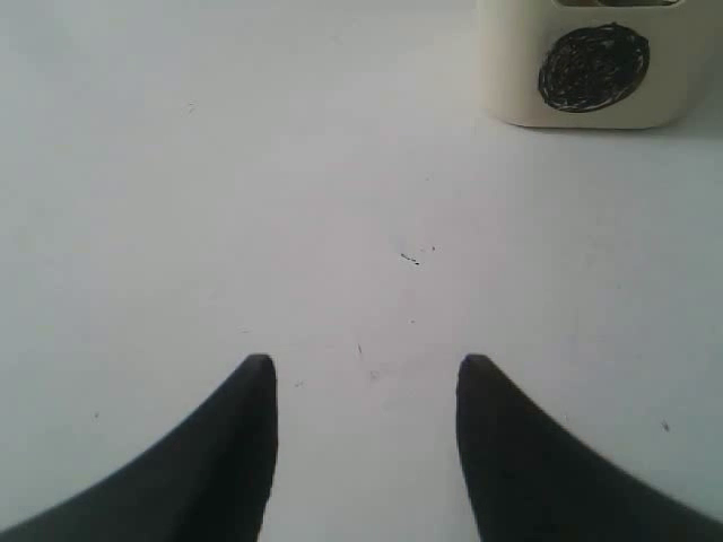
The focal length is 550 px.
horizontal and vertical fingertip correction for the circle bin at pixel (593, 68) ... right 6.0 inches, up 2.0 inches
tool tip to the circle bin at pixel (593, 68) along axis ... 11.2 inches
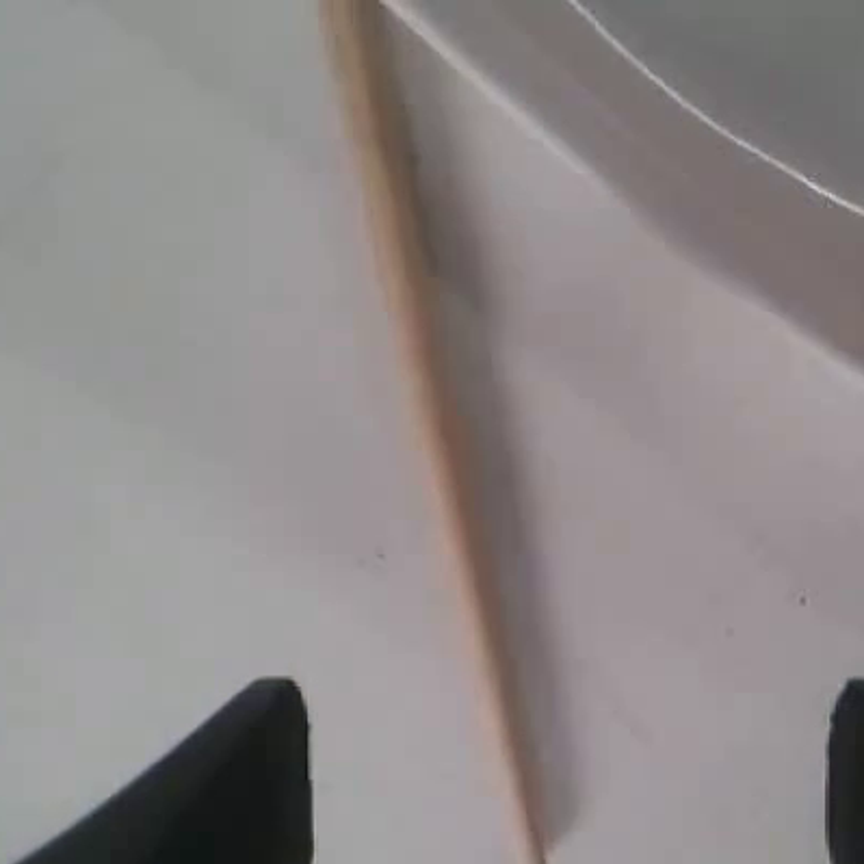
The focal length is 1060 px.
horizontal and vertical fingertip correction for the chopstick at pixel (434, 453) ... left 0.8 inches, up 0.7 inches
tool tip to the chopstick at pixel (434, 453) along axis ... 2.1 inches
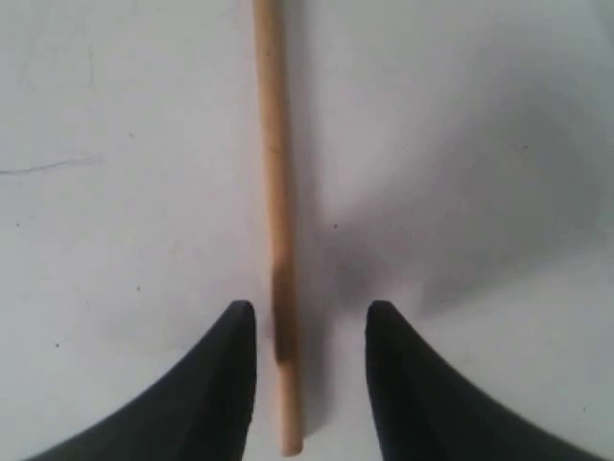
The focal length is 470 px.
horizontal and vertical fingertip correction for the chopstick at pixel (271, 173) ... left 0.4 inches, up 1.4 inches
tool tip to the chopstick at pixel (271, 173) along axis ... 1.0 inches
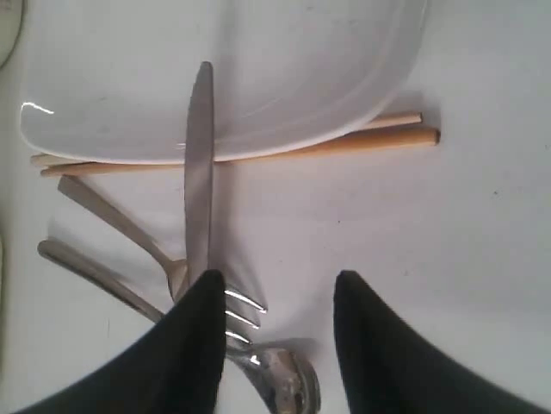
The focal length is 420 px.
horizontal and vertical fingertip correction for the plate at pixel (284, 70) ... right 0.1 inches, up 2.1 inches
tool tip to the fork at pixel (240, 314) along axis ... 2.4 inches
